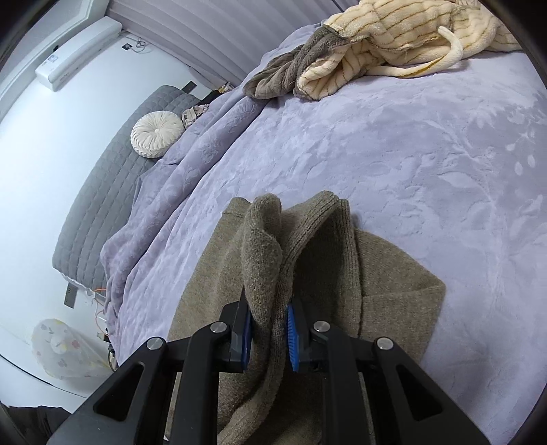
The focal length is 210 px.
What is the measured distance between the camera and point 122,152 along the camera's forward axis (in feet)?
3.672

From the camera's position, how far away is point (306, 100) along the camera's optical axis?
0.347 meters

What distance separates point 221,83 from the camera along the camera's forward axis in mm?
1779

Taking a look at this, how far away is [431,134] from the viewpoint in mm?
135

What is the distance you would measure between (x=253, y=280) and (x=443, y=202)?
0.152 meters

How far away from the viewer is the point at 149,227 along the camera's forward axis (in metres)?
0.601

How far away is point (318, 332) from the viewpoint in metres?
0.073

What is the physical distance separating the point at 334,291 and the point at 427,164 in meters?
0.136

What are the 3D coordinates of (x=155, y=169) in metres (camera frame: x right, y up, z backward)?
(-0.696, 0.401, -1.127)

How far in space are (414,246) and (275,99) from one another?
0.534 meters

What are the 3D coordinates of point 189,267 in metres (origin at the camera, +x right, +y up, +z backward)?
(-0.153, -0.064, -0.386)

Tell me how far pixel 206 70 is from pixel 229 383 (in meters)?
2.426

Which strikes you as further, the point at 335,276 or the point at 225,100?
the point at 225,100

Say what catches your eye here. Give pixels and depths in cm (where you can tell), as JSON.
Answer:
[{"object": "round white cushion", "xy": [156, 135], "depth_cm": 113.8}, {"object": "grey quilted sofa", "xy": [113, 192], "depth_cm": 108.3}, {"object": "lilac blanket", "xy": [410, 137], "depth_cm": 15.0}, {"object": "cream striped fleece garment", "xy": [393, 38]}, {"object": "sweater", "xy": [393, 277], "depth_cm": 12.6}]

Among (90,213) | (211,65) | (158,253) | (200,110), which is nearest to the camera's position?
(158,253)

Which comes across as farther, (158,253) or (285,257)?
(158,253)

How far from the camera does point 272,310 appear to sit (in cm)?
9.4

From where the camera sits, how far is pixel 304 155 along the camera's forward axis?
0.258 m
